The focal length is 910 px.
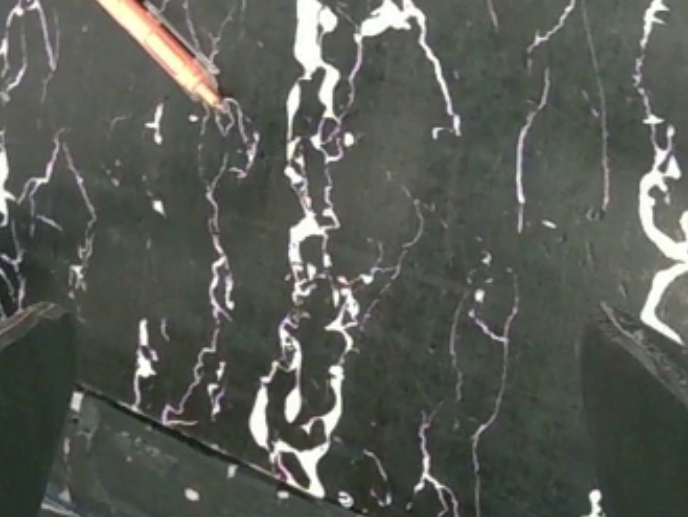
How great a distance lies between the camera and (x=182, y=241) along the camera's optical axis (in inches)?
14.97

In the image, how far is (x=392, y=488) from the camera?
1.152 ft

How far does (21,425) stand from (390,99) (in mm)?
213

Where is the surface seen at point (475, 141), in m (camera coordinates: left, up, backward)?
(-0.044, 0.039, -0.303)

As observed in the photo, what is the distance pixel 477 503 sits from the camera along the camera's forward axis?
0.332 m

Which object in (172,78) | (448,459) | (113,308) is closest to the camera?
(448,459)

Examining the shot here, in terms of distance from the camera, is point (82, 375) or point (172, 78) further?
point (82, 375)

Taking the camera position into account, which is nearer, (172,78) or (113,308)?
(172,78)

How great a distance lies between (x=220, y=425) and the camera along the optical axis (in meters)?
0.390

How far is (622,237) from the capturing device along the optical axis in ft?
0.934

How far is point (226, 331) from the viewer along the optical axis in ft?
1.239

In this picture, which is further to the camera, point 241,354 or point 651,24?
point 241,354

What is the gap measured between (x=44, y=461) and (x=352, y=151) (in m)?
0.208

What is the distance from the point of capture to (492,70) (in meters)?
0.295

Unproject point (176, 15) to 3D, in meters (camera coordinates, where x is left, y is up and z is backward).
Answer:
(0.066, 0.096, -0.358)

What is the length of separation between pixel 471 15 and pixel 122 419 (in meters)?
0.246

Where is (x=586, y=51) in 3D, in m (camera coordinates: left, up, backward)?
(-0.076, 0.065, -0.278)

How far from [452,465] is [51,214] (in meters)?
0.215

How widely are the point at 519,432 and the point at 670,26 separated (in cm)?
14.5

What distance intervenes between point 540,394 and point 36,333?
8.35 inches

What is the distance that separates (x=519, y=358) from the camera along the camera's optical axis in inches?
12.28

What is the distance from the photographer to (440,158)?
312mm

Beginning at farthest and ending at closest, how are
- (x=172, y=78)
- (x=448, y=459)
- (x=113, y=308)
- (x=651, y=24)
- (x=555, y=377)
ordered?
(x=113, y=308), (x=172, y=78), (x=448, y=459), (x=555, y=377), (x=651, y=24)
